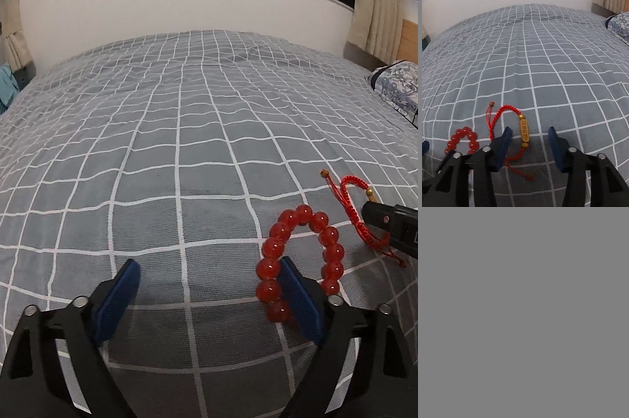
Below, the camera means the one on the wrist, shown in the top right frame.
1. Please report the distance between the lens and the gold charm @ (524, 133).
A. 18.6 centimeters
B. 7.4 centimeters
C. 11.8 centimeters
C
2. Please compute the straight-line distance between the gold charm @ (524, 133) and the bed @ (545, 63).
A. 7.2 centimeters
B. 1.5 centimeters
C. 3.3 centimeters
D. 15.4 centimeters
D
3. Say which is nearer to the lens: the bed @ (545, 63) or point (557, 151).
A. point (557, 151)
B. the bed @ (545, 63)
A
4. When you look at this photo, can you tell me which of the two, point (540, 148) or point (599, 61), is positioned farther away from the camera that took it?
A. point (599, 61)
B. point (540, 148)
A
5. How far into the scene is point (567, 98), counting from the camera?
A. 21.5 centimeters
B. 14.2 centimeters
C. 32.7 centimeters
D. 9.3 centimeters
B
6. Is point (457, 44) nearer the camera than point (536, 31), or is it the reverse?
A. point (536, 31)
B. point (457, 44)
A
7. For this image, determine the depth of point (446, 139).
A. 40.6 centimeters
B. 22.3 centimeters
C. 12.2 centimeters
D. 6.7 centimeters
C
